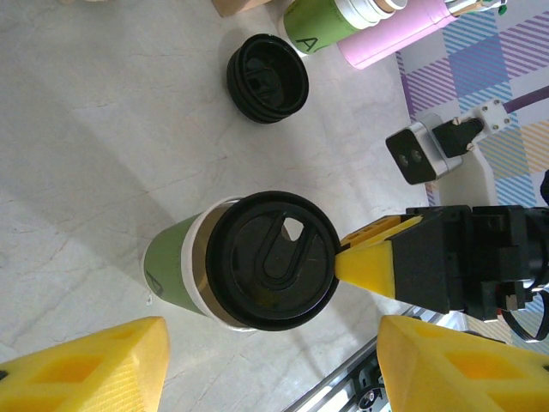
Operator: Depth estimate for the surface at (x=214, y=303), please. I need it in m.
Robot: 0.199
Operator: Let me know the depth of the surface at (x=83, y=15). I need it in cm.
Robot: 28.1
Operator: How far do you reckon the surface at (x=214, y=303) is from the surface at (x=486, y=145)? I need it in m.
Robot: 0.667
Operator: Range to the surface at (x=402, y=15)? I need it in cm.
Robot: 46.6
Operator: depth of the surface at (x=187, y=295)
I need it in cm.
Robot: 20.7
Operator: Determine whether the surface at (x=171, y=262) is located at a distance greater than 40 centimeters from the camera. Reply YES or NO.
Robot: NO.
